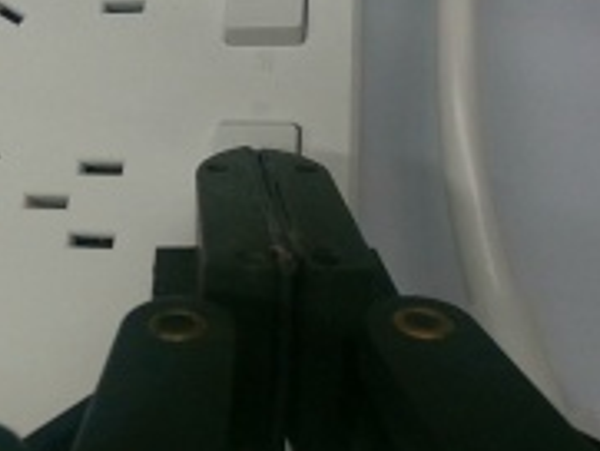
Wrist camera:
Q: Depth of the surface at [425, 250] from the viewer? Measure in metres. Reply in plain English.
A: Estimated at 0.134 m.
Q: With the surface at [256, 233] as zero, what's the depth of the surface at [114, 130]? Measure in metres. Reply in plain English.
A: Roughly 0.040 m farther from the camera.
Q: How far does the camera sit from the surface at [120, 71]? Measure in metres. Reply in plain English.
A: The surface at [120, 71] sits about 0.123 m away.
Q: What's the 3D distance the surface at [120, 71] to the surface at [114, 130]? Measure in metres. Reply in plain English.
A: Approximately 0.011 m.
